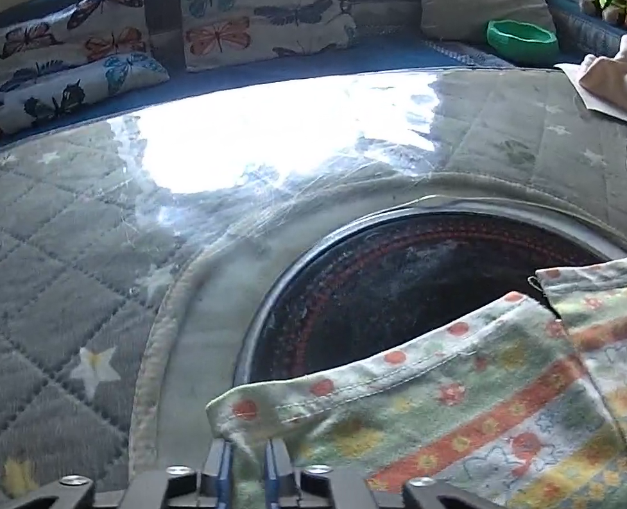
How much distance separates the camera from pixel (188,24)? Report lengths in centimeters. Roughly 145.4 centimeters.
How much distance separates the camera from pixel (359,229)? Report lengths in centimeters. Roughly 26.5 centimeters.
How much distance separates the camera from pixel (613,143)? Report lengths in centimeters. Roughly 36.8 centimeters.
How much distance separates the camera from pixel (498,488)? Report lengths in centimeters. Roughly 14.8 centimeters.
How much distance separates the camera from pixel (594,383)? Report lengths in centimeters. Roughly 18.2 centimeters.
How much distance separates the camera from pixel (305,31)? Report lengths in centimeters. Roughly 151.5 centimeters.
